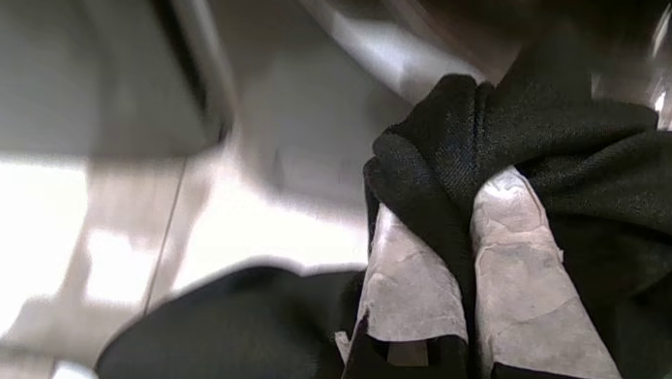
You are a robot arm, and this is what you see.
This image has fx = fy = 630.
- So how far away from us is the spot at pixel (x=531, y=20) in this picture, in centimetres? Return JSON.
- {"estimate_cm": 35.1}
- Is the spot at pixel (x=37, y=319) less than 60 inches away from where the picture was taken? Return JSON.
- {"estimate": true}
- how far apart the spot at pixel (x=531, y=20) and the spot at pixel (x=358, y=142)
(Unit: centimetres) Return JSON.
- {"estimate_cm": 23.9}
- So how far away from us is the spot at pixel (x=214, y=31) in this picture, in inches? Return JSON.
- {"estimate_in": 18.1}
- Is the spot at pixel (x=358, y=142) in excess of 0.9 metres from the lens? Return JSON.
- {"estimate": false}
